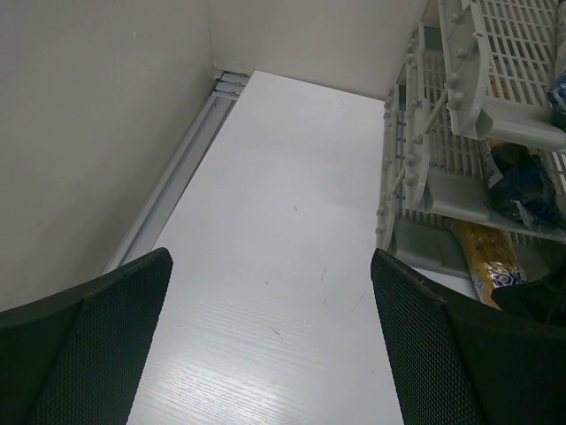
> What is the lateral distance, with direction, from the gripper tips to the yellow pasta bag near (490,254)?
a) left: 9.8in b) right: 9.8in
b
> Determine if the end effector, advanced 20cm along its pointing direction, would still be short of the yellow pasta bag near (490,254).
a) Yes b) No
b
